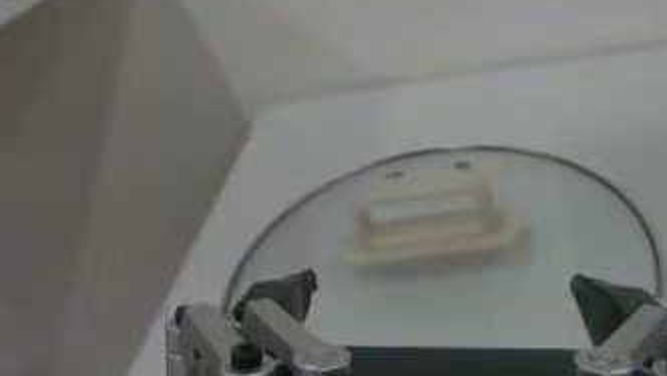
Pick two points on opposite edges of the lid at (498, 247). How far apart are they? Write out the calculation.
True span ≈ 27.8 cm
Edges: (254, 247), (655, 247)
Apparent span = 655 - 254 = 401 px
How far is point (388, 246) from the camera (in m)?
0.405
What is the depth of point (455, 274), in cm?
42.4
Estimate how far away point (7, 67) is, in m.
0.700
